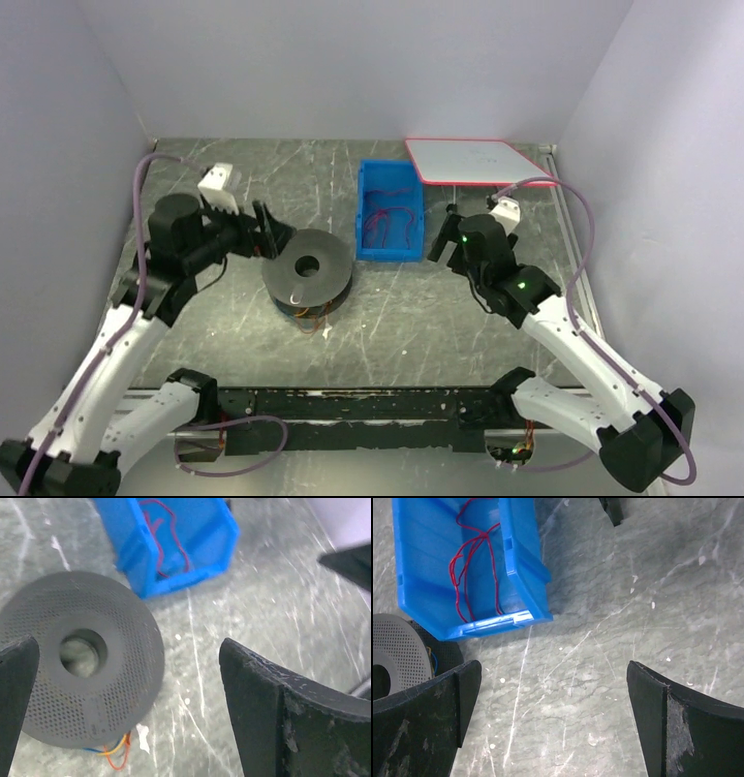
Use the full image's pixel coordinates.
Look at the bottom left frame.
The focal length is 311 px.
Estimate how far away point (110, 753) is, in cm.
38.5
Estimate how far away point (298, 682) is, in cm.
8.9
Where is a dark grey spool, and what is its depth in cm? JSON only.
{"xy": [125, 684], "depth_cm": 35.2}
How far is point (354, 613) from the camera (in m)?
0.653
